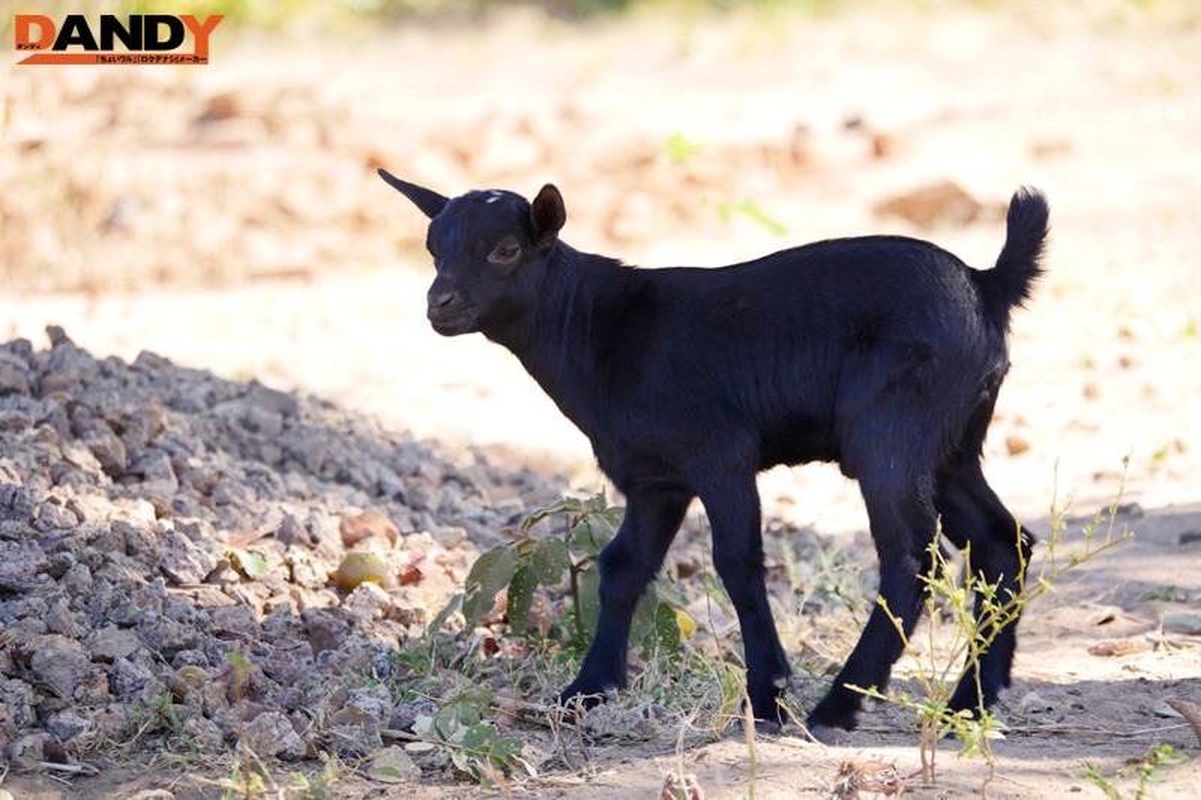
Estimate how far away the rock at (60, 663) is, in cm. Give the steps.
Opposite edges: (36, 646), (84, 681)
True size ~ 18.0 cm
Apparent size = sqrt((84 - 36)**2 + (681 - 646)**2) = 59 px
Focal length ~ 3060 px
Distance from the camera = focal length * true size / apparent size = 3060 * 18.0 / 59 = 933.6 cm
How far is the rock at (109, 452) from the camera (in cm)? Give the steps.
Opposite edges: (98, 434), (124, 474)
True size ~ 19.0 cm
Apparent size = sqrt((124 - 98)**2 + (474 - 434)**2) = 48 px
Distance from the camera = focal length * true size / apparent size = 3060 * 19.0 / 48 = 1211.2 cm
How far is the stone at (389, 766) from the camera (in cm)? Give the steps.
Opposite edges: (364, 770), (421, 770)
True size ~ 16.1 cm
Apparent size = 421 - 364 = 57 px
Distance from the camera = focal length * true size / apparent size = 3060 * 16.1 / 57 = 864.3 cm
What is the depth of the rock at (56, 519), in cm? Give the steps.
Opposite edges: (33, 521), (78, 521)
True size ~ 15.9 cm
Apparent size = 78 - 33 = 45 px
Distance from the camera = focal length * true size / apparent size = 3060 * 15.9 / 45 = 1081.2 cm
